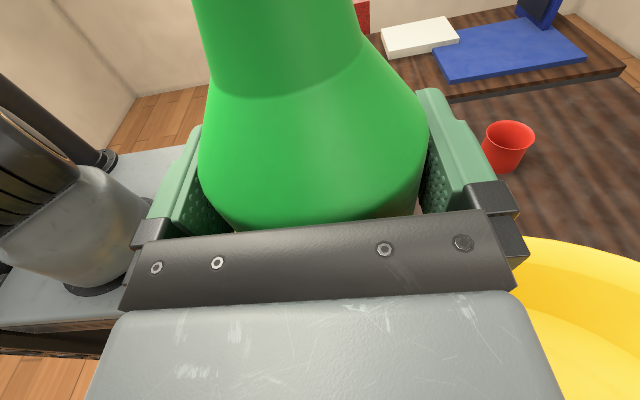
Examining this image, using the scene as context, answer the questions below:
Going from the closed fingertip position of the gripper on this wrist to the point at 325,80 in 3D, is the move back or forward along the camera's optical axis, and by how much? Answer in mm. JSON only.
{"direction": "back", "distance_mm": 63}

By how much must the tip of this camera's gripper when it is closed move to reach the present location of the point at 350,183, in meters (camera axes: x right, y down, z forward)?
(0.010, 0.025, -0.055)

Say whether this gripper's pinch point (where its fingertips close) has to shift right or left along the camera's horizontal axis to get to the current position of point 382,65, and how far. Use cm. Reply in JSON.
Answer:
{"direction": "right", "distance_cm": 2.0}

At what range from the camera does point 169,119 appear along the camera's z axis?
7.702ft

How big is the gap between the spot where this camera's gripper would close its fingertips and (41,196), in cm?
31.3

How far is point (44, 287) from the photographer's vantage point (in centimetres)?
36.5

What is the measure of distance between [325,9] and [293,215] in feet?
0.165

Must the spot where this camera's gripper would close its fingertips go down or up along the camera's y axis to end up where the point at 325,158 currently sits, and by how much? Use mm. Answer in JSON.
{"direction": "down", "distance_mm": 19}

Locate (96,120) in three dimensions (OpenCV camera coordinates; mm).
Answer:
(-1896, -675, 2218)

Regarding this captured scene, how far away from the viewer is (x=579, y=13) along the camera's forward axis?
2.117 meters

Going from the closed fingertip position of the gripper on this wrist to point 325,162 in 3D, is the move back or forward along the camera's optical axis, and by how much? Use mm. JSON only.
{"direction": "back", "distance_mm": 58}

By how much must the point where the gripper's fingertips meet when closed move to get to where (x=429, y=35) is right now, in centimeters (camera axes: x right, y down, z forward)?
(49.3, -70.8, 104.3)

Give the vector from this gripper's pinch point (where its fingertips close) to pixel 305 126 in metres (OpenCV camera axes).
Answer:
(-0.002, 0.011, -0.061)

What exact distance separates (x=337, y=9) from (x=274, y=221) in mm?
55

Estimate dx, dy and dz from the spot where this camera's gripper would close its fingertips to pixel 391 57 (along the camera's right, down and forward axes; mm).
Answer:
(325, -614, 1053)

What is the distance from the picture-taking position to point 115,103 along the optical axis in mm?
2424

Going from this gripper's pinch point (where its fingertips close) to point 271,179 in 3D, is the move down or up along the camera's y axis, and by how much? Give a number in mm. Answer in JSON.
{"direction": "down", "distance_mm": 24}

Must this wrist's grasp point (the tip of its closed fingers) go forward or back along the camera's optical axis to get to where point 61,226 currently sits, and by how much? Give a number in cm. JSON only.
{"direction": "forward", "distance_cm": 16.2}

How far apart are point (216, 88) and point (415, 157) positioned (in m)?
0.062

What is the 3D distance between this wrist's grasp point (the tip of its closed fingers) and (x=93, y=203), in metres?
0.317
